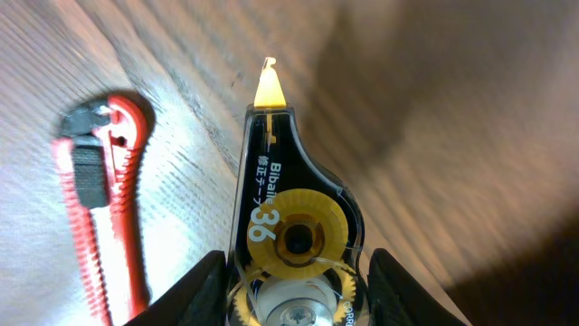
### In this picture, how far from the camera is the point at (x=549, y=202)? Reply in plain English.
The point at (x=549, y=202) is at a depth of 0.166 meters.

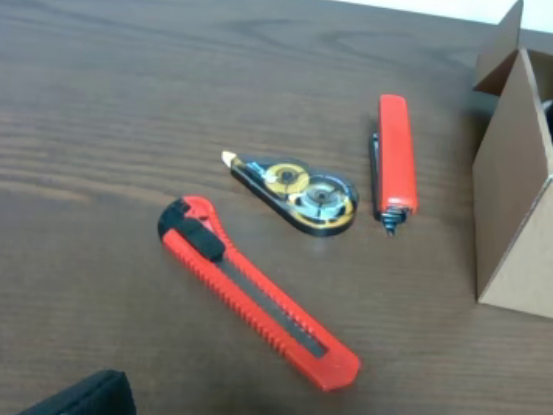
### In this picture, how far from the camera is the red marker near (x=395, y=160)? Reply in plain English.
The red marker near (x=395, y=160) is at a depth of 0.314 meters.

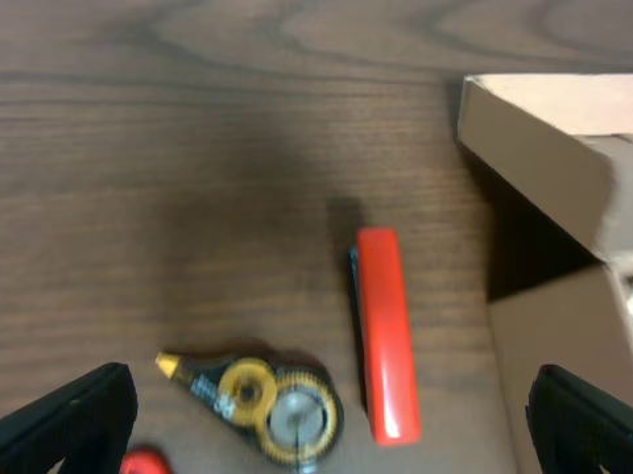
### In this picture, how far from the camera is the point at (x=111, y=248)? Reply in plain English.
The point at (x=111, y=248) is at a depth of 0.238 meters.

